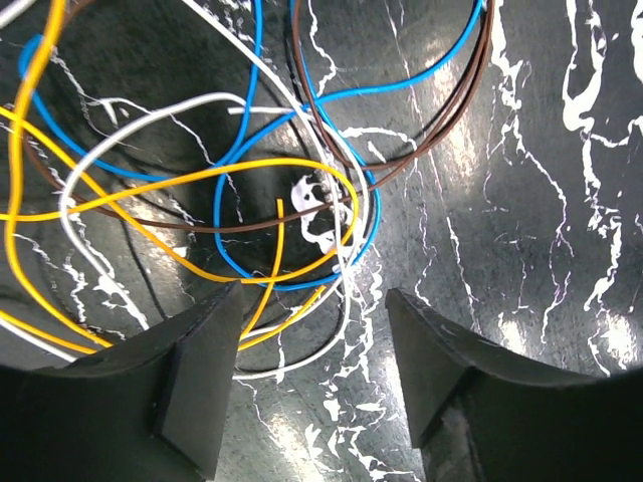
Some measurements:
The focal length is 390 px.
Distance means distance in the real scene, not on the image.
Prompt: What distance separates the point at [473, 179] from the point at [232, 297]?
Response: Approximately 119 millimeters.

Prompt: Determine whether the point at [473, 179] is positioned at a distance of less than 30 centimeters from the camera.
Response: Yes.

